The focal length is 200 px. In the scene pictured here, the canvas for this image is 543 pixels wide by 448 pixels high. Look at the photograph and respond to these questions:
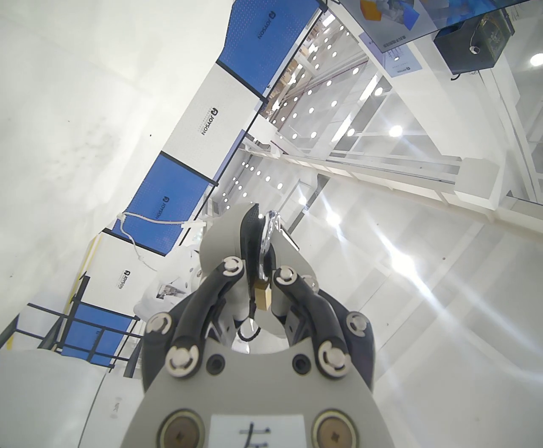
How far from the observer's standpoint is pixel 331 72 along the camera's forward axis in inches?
210.65

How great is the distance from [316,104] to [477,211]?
15.269 ft

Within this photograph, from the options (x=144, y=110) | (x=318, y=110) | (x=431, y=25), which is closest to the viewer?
(x=144, y=110)

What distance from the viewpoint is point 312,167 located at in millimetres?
5510

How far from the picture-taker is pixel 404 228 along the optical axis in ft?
13.362

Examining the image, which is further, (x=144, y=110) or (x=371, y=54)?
(x=371, y=54)

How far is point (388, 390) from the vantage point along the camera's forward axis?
142.22 inches

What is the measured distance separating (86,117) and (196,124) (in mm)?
2929

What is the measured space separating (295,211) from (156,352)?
592.9 cm

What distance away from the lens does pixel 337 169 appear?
188.31 inches

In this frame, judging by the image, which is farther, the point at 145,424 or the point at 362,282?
the point at 362,282

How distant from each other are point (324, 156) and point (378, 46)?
10.465ft

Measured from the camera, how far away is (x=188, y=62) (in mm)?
354

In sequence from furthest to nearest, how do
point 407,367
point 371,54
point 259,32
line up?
1. point 407,367
2. point 371,54
3. point 259,32

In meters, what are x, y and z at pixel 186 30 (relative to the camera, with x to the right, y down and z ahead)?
(-0.105, -0.262, 0.257)

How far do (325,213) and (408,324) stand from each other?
2.989 m

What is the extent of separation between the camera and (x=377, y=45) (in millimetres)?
2044

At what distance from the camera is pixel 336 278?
4.807 m

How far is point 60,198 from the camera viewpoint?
20.4 cm

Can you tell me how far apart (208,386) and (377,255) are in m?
4.980

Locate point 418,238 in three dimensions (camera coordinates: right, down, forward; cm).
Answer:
(306.3, 28.3, 388.8)

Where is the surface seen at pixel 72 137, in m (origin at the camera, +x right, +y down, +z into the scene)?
(-0.168, -0.076, 0.167)
